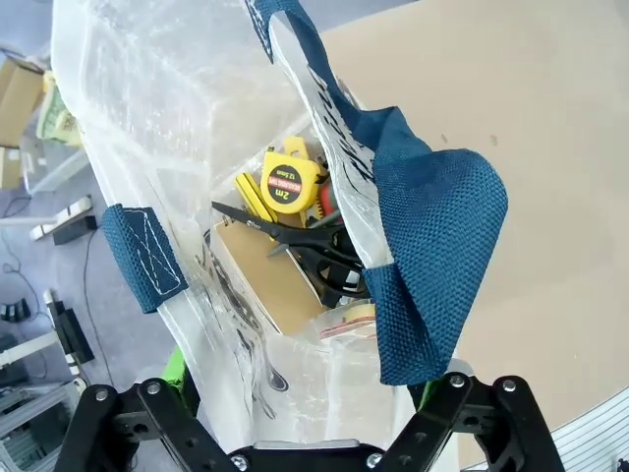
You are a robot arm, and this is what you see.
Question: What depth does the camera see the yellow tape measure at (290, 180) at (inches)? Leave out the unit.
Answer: 15.0

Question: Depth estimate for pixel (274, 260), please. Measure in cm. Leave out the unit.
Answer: 40.8

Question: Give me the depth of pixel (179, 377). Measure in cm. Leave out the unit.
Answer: 10.5

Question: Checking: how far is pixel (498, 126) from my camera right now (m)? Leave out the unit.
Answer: 0.374

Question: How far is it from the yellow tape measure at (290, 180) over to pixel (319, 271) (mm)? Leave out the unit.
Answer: 106

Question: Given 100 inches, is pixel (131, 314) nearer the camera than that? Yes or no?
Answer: yes

